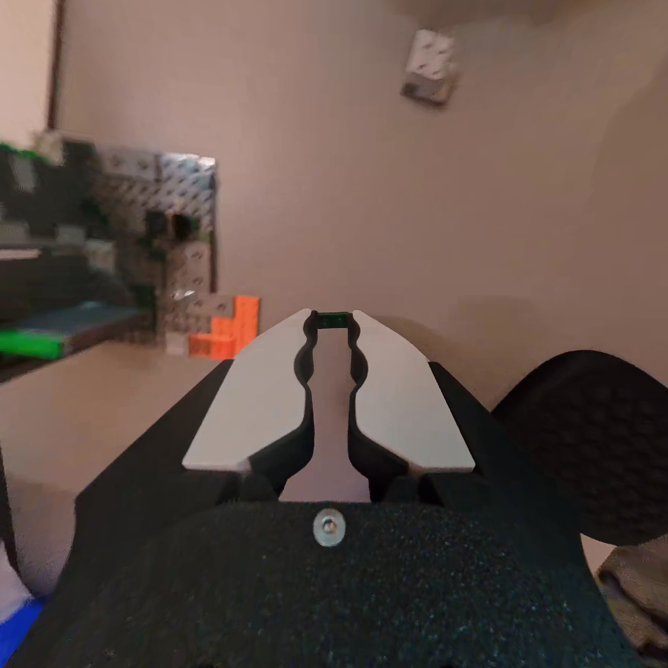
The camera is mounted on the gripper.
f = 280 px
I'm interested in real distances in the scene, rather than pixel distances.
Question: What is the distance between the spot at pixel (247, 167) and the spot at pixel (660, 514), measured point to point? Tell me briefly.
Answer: Looks like 394 millimeters.

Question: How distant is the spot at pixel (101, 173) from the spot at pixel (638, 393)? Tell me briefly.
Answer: approx 373 millimeters

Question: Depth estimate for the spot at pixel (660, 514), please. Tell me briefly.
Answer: Maybe 218 millimeters.

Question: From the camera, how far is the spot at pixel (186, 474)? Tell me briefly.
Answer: I'd estimate 60 millimeters.

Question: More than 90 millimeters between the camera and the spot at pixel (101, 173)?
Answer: yes

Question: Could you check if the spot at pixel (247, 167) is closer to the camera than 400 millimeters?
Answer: yes

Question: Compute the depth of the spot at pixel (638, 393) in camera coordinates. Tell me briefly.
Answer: It's roughly 188 millimeters from the lens.

